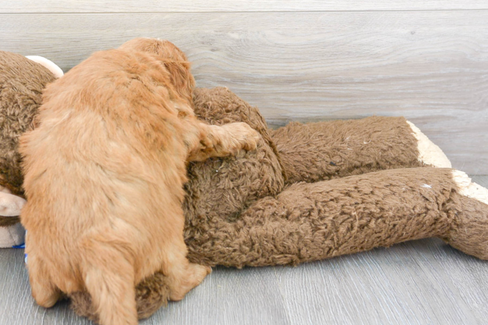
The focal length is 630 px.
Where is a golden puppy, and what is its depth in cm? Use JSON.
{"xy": [116, 181], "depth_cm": 55.3}
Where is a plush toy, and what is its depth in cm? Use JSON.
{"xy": [220, 193], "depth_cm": 65.7}
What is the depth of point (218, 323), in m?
0.60
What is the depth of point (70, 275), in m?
0.56
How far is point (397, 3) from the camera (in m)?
0.76
